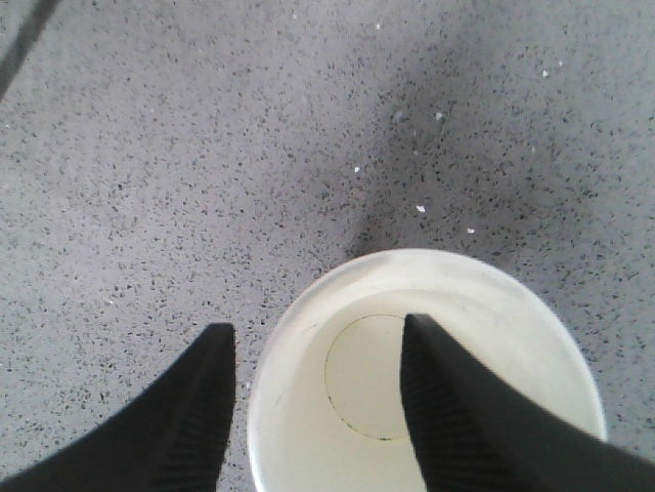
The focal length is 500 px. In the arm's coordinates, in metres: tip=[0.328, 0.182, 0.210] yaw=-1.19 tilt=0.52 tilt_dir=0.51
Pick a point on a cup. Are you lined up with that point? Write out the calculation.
Cup: at (325, 417)
Spot straight below the gripper: (329, 330)
Gap right in the image: about -0.002 m
Gap up in the image: about -0.041 m
Image right, in the arm's axes = (cos(yaw), sin(yaw)) = (cos(-1.19), sin(-1.19)) = (0.372, -0.928)
Image up, in the arm's axes = (-sin(yaw), cos(yaw)) = (0.928, 0.372)
Move = gap right * image right + gap up * image up = -0.002 * (0.372, -0.928) + (-0.041) * (0.928, 0.372) = (-0.039, -0.013) m
Goal = tip + move = (0.328, 0.182) + (-0.039, -0.013) = (0.289, 0.169) m
Length of the move = sqrt((-0.039)^2 + (-0.013)^2) = 0.041 m
Lined up (within 0.02 m)? 0.041 >= 0.02, so no
